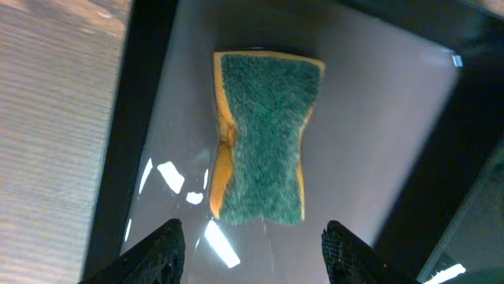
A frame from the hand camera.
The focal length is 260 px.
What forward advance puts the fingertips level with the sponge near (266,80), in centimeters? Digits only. 5.1
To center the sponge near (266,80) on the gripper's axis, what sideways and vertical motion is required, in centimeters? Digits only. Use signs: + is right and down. (0.7, -4.5)
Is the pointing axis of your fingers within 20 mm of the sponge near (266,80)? no
